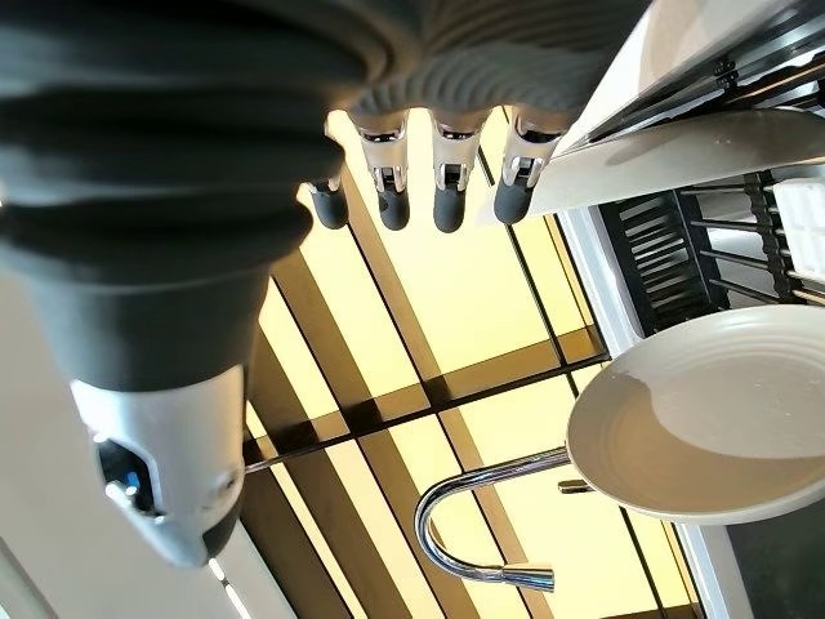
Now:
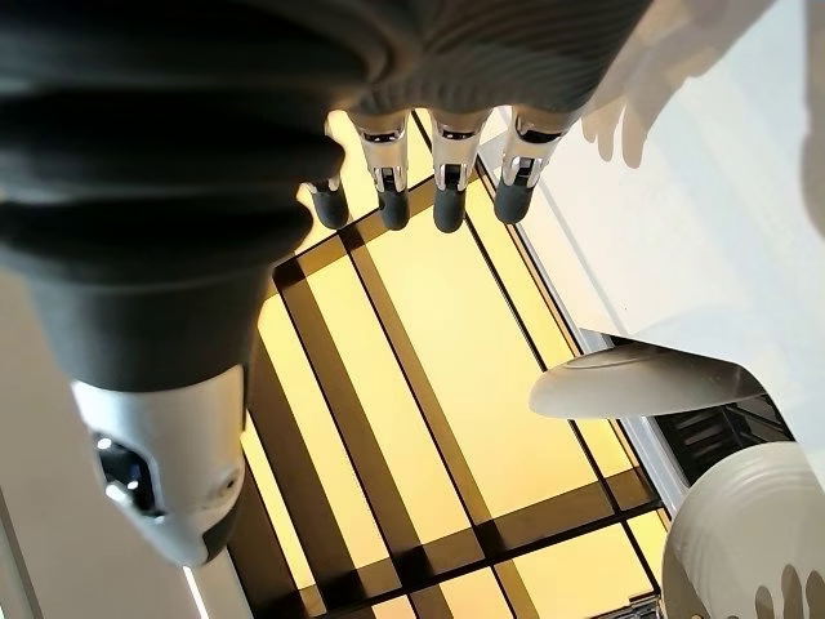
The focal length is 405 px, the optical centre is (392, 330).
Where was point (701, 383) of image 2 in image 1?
[714, 149]
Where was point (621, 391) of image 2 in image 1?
[589, 174]
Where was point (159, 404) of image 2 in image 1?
on the gripper
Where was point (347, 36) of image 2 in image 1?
on the gripper
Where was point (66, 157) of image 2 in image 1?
on the gripper
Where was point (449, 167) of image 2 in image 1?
on the gripper
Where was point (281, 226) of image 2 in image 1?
on the gripper
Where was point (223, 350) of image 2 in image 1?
on the gripper
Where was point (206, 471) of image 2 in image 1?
on the gripper
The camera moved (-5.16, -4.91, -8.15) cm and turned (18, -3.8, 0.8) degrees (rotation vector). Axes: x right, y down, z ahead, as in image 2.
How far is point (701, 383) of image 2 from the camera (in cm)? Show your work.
In image 1: (714, 149)
Lens distortion: small
Without the rotation = (714, 149) rotated by (-18, 3.8, -0.8) degrees = (728, 277)
Shift in y = 277 - 383 = -106 px
Pixels from centre = 277 - 330 = -53 px
Depth = (focal length * move down - pixels from centre * move ahead) / shift = (405 * (-4.91) - (-53) * (-8.15)) / (-106) = (-1988.55 - 431.95) / (-106) = -2420.5 / (-106) = 22.8 cm
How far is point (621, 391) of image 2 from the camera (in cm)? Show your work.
In image 1: (589, 174)
Lens distortion: small
Without the rotation = (589, 174) rotated by (-18, 3.8, -0.8) degrees = (607, 303)
Shift in y = 303 - 391 = -88 px
Pixels from centre = 303 - 330 = -27 px
Depth = (focal length * move down - pixels from centre * move ahead) / shift = (405 * (-4.91) - (-27) * (-8.15)) / (-88) = (-1988.55 - 220.05) / (-88) = -2208.6 / (-88) = 25.1 cm
